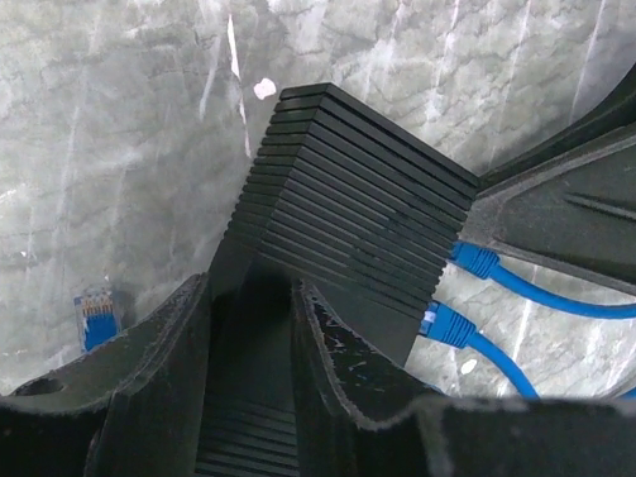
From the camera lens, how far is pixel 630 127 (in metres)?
0.178

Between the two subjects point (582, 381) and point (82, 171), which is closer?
point (82, 171)

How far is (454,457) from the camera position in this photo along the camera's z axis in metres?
0.033

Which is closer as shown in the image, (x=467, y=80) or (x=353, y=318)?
(x=353, y=318)

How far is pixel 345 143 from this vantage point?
149mm

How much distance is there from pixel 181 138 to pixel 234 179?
0.021 meters

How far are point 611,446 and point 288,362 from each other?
122mm

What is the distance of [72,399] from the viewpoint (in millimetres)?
66

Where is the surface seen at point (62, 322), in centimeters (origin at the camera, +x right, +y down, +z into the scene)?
(-7.3, 2.4, 15.0)

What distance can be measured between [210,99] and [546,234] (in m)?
0.116

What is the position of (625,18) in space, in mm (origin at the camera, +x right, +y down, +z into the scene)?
(132, -95, 243)

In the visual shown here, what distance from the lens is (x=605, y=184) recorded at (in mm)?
182

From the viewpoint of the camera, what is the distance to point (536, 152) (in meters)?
0.200

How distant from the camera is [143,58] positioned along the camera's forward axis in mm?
148

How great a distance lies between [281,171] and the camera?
14.7 cm

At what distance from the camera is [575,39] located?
0.230 meters

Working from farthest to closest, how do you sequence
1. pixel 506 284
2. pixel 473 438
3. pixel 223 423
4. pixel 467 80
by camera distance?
1. pixel 506 284
2. pixel 467 80
3. pixel 223 423
4. pixel 473 438

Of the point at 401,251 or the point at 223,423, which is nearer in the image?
the point at 223,423

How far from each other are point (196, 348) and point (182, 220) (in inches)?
2.37

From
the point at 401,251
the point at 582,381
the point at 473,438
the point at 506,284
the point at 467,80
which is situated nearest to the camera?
the point at 473,438

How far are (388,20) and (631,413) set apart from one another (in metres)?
0.172

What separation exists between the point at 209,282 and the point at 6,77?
0.074m

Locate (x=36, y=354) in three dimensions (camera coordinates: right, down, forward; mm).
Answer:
(-79, 33, 148)
